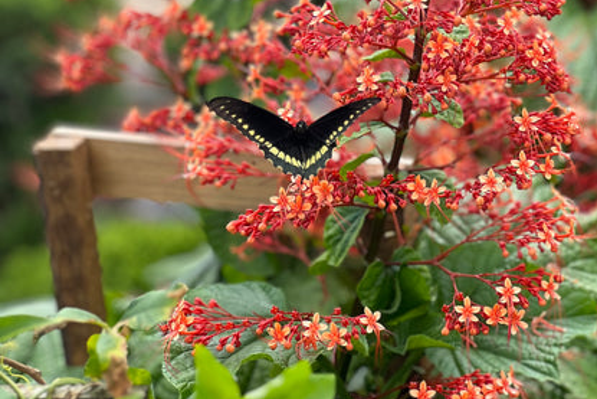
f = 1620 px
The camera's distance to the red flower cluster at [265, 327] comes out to 83 cm.
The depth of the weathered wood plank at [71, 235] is 98 cm.
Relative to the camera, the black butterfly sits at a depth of 83 cm.
